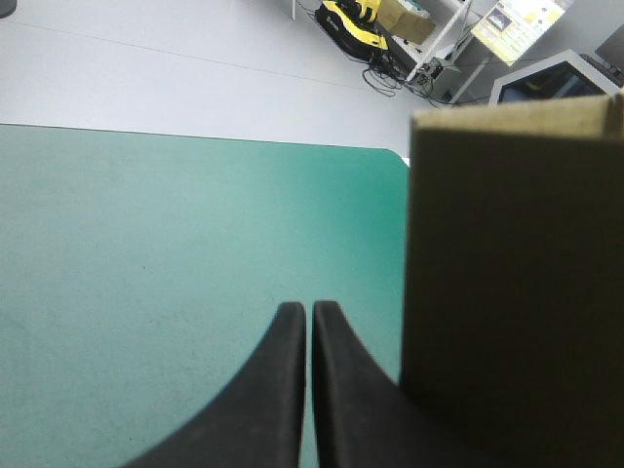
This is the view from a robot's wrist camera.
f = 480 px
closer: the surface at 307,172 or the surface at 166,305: The surface at 166,305
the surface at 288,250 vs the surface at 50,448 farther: The surface at 288,250
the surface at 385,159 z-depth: 99 centimeters
